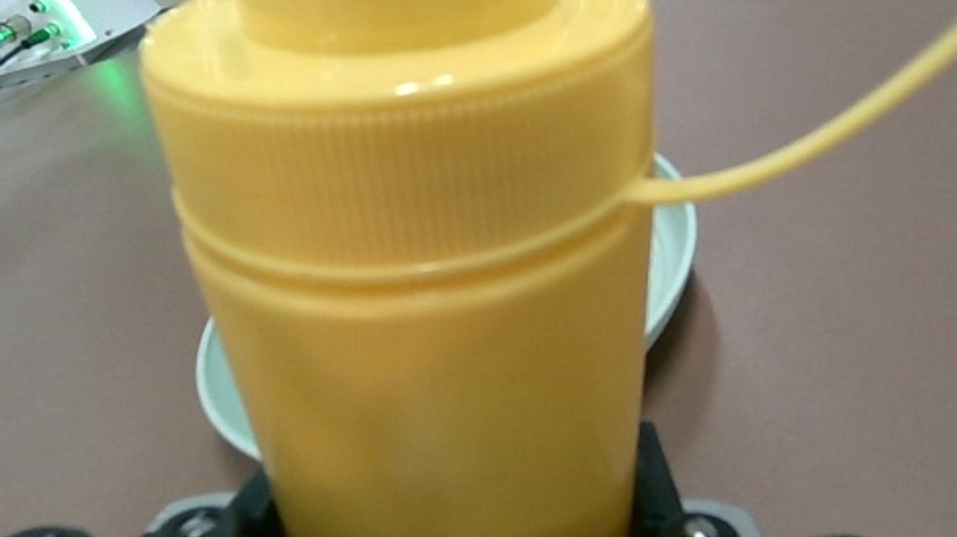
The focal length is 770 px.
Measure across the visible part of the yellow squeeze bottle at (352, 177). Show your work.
True size ≈ 5.7 cm
Edges: (174, 177), (644, 177)
Size in the image = 644 - 174 = 470 px
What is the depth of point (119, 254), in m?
0.45
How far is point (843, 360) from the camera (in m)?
0.24
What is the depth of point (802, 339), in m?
0.25
